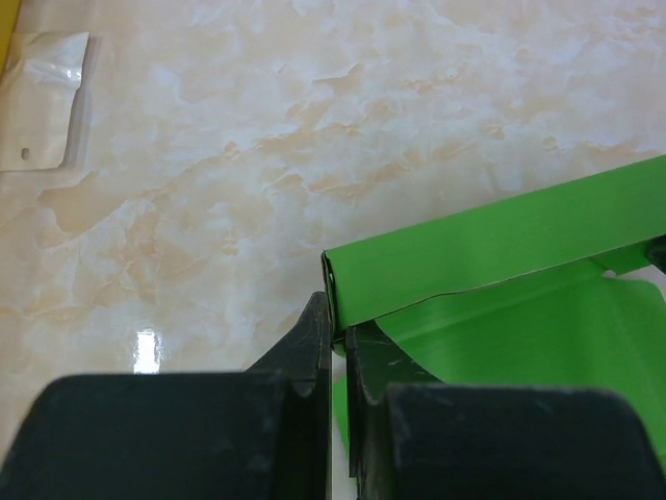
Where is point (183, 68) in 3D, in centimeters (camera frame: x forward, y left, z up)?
(21.6, 8.3, 9.8)

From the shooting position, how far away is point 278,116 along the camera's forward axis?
0.693 ft

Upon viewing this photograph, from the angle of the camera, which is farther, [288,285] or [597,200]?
[288,285]

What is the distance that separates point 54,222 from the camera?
0.199 meters

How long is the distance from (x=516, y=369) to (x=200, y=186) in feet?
0.571

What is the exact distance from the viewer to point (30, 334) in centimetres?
18.9

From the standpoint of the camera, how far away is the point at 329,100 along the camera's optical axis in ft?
0.700

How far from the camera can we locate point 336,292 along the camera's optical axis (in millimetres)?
111

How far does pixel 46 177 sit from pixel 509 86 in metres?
0.245

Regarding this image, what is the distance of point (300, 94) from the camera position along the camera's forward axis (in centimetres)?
21.4

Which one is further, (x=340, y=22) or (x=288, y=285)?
(x=340, y=22)

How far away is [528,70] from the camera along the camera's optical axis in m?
0.219

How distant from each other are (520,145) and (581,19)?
87 millimetres

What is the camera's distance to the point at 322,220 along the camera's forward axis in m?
0.201

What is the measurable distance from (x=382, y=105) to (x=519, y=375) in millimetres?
148

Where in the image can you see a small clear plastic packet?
(47,99)

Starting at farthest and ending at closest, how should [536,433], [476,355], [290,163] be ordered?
1. [290,163]
2. [476,355]
3. [536,433]

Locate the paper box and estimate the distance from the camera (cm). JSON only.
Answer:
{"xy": [500, 250], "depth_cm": 11.3}

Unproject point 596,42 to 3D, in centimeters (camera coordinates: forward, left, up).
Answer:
(22.3, -14.3, 11.6)
